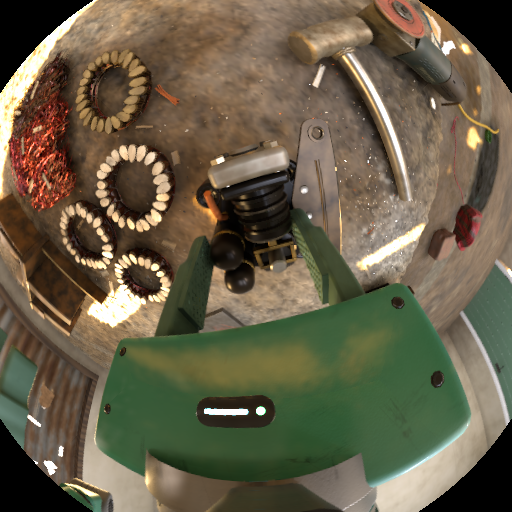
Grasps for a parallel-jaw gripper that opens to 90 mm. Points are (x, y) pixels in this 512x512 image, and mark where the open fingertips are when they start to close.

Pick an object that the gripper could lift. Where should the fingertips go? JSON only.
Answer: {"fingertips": [[120, 142], [130, 168]]}

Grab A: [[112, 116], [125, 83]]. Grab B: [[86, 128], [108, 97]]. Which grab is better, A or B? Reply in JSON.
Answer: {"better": "B", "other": "too_narrow"}

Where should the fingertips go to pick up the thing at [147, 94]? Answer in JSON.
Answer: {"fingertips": [[100, 136], [110, 104]]}

